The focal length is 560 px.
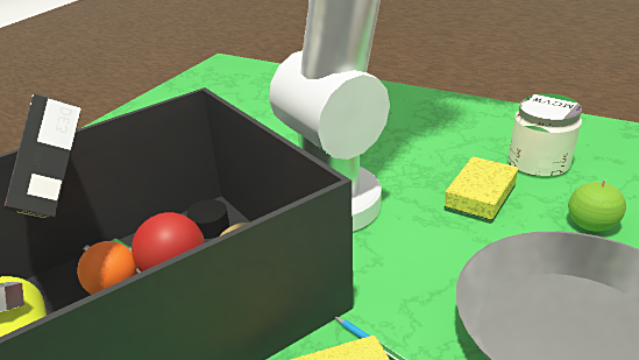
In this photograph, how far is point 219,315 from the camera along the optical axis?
19.54 inches

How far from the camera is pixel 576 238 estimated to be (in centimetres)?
64.7

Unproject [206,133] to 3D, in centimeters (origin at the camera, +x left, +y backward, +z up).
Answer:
(15.5, -75.9, 6.3)

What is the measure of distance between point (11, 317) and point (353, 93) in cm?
41.6

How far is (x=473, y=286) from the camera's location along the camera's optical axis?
609 millimetres

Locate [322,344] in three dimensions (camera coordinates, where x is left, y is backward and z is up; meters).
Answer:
(-0.003, -0.580, -0.172)

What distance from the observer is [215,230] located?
0.730 metres

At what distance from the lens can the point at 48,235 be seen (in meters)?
0.675

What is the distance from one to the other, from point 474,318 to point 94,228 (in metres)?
0.477

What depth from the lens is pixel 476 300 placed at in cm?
60.8

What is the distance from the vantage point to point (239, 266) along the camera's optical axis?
1.596ft

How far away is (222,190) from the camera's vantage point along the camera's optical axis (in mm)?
805

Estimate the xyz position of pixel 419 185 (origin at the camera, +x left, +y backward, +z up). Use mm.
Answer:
(-143, -824, -9)

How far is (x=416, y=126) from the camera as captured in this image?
3.206 feet
